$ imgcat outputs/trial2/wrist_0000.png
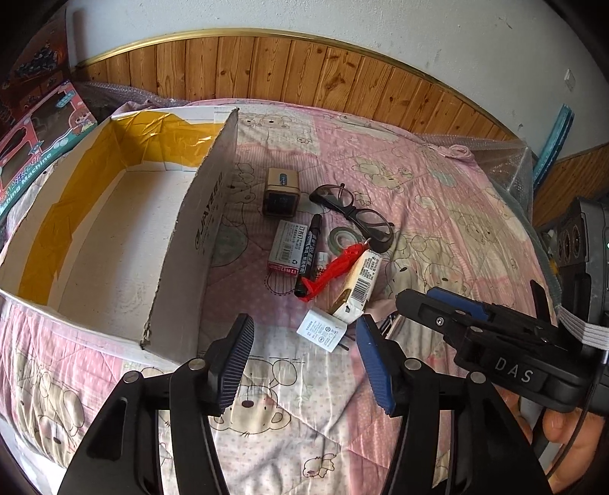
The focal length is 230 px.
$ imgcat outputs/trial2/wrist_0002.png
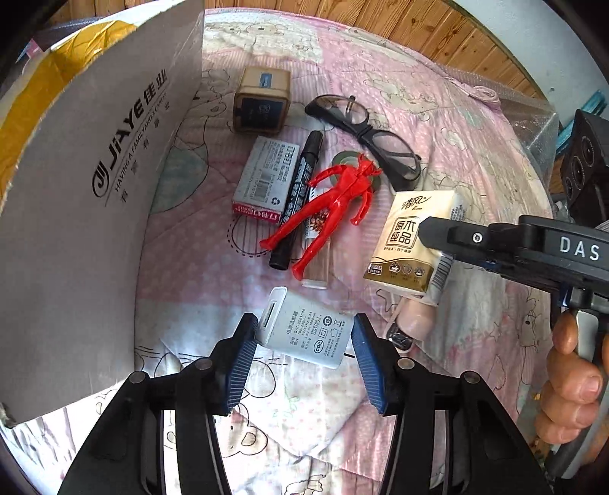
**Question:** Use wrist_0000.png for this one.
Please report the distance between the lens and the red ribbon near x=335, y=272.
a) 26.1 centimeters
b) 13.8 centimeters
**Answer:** a)

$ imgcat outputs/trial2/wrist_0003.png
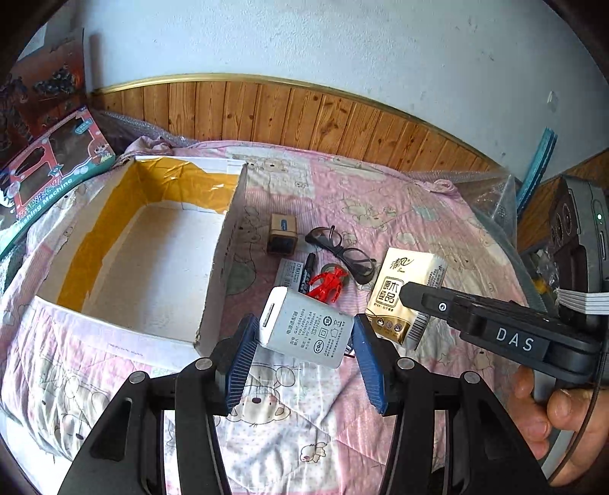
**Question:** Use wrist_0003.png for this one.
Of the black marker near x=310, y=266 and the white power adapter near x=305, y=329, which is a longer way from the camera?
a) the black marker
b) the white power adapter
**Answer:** a)

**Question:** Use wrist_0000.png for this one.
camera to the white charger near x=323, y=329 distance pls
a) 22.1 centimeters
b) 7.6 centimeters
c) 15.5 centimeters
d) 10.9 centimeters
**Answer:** a)

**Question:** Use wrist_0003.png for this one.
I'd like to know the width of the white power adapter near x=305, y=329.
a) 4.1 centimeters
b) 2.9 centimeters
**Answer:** b)

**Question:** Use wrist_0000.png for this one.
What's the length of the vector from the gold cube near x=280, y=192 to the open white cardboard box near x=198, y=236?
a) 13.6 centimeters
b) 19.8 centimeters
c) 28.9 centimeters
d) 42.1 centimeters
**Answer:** a)

